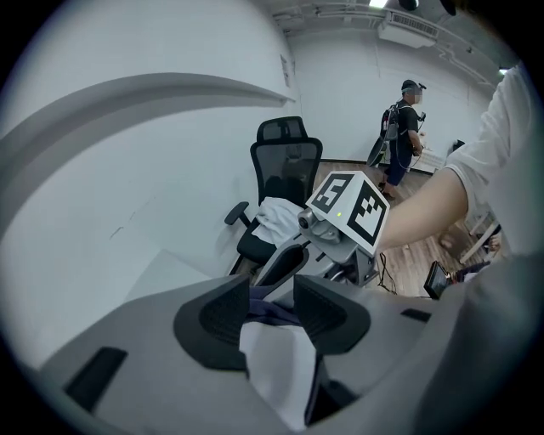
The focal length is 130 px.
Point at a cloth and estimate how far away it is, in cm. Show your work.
Position in the image: (276, 215)
Opposite edges: (269, 242), (287, 199)
Size in pixels = √((287 − 269)² + (242 − 199)²) = 47 px
Real size ≈ 34.2 cm
Distance from the camera = focal length × real size ÷ size in pixels = 130 × 34.2 ÷ 47 = 94.6 cm
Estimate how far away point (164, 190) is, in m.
0.535
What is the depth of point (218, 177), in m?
0.872
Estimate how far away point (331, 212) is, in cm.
12.2
